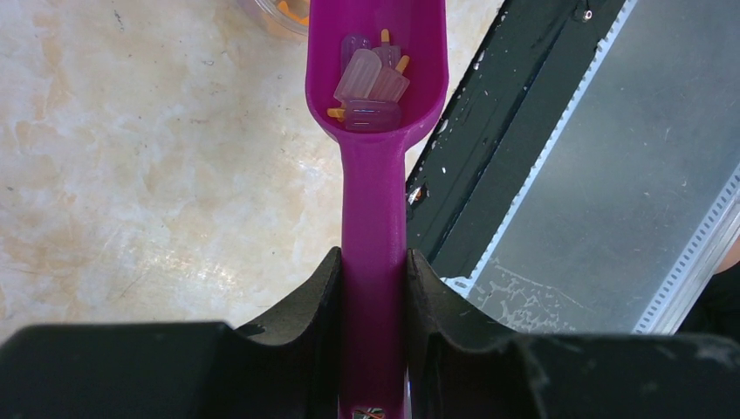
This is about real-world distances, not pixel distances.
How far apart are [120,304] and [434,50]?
0.275 metres

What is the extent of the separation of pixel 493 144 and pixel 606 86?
0.489 feet

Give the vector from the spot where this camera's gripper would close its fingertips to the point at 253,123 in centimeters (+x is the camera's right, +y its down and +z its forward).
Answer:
(-8.8, -8.1, 12.1)

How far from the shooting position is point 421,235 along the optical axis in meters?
0.358

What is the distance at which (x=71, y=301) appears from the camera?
0.846 ft

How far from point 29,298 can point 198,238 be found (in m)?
0.110

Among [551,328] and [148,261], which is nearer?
[148,261]

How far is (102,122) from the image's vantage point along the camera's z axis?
0.235 m

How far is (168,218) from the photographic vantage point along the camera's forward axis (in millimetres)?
267

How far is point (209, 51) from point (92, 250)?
0.511 ft

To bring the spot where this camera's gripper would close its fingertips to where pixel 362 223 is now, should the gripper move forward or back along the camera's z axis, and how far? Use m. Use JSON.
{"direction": "back", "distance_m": 0.019}

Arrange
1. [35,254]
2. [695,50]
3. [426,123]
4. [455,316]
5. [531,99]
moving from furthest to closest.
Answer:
[695,50], [531,99], [35,254], [426,123], [455,316]

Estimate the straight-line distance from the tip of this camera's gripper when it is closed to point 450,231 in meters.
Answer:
0.229

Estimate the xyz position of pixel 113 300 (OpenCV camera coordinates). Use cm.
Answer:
(-18.9, 6.5, 26.8)

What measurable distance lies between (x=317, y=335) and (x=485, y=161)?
0.320 m

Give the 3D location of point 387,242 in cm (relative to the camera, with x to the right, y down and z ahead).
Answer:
(0.4, 1.1, 12.7)

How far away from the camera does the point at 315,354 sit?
0.072 metres

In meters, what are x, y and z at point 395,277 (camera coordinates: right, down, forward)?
(0.007, 0.022, 0.125)

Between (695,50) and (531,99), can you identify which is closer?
(531,99)

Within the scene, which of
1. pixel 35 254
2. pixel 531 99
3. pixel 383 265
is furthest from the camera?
pixel 531 99

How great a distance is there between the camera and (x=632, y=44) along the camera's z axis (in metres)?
0.388

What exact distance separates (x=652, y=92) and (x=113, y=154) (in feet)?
1.716

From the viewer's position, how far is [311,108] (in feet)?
0.487

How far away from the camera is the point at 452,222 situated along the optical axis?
0.367 m

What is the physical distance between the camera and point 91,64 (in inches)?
8.80

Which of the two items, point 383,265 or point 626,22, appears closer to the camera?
point 383,265

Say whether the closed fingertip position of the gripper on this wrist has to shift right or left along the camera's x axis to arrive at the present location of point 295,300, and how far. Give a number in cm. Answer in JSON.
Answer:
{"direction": "left", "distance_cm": 2.0}
